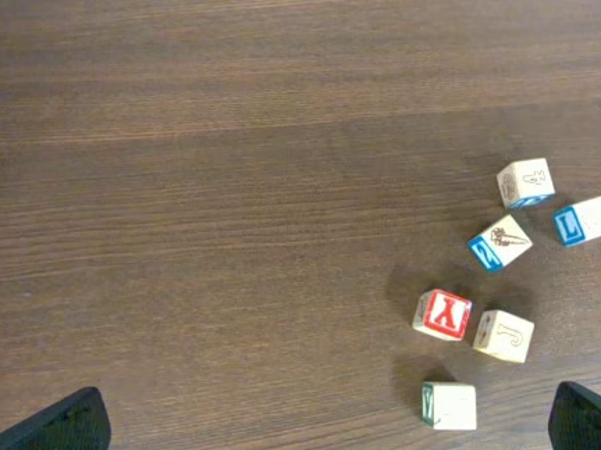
To help a person at the camera spot the blue-marked cube located at x=586, y=221, should I tell them it's right or left of the pale cube located at x=447, y=396?
A: left B: right
B: right
Would a gripper starting at the right edge of the image have less or more risk of hitting the blue-marked cube located at x=586, y=221 than one at the left edge?
A: more B: less
A: more
If one sentence says the pale cube located at x=447, y=396 is not left of centre and another says the pale cube located at x=447, y=396 is not right of centre, which sentence is correct, the second or the first?
A: the second B: the first
B: the first
